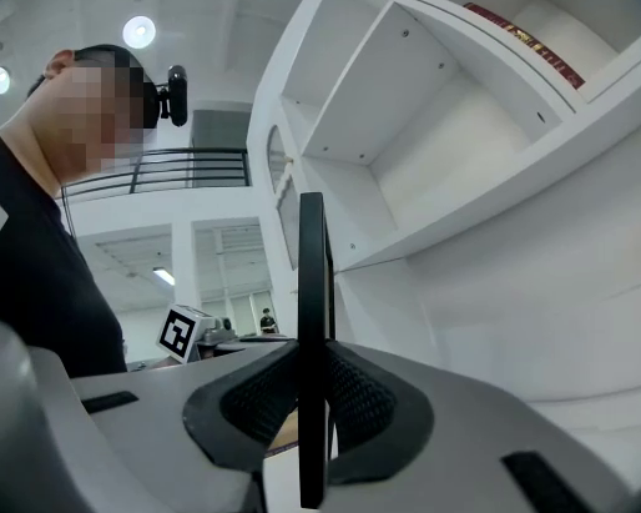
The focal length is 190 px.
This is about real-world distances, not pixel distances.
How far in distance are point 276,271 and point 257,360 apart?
1.687 meters

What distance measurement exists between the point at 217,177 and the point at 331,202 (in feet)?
8.240

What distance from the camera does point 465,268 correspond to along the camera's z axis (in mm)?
392

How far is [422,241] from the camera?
34.0 cm

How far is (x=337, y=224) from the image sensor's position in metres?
0.417

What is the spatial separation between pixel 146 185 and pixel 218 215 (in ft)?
4.069

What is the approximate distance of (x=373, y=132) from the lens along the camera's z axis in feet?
1.427

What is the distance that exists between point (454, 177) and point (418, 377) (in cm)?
47.5

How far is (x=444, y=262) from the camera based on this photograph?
1.440 ft

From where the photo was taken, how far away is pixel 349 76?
0.897ft

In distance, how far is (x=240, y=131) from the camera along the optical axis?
3.094 m

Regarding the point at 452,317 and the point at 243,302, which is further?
the point at 243,302

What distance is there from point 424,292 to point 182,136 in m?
3.789

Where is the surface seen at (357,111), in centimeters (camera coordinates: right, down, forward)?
(8.7, -32.9, 35.9)

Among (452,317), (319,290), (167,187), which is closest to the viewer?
(319,290)

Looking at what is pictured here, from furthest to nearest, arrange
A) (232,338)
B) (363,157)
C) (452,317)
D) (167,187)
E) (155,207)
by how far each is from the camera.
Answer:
(167,187)
(155,207)
(363,157)
(452,317)
(232,338)

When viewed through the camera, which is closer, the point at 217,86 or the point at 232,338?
the point at 232,338

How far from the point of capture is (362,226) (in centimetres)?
45.0

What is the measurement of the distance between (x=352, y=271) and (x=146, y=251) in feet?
11.177

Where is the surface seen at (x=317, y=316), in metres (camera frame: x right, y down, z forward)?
(-0.002, 0.035, 0.108)

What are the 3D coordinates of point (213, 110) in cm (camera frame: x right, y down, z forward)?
(-208.8, -285.7, 278.6)

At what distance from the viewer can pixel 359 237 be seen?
17.05 inches
